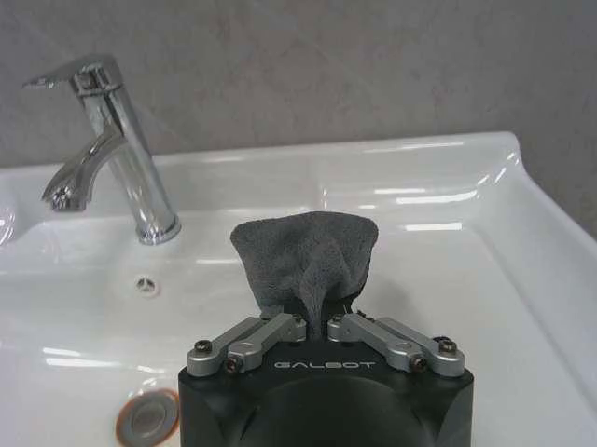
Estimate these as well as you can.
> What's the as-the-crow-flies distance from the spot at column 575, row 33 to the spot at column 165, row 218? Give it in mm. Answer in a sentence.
distance from the spot at column 575, row 33 to the spot at column 165, row 218 is roughly 462 mm
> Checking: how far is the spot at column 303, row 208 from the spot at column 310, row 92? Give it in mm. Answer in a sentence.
The spot at column 303, row 208 and the spot at column 310, row 92 sit about 130 mm from each other.
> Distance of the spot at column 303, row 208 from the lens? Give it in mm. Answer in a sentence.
Seen from the camera, the spot at column 303, row 208 lies at a depth of 434 mm.
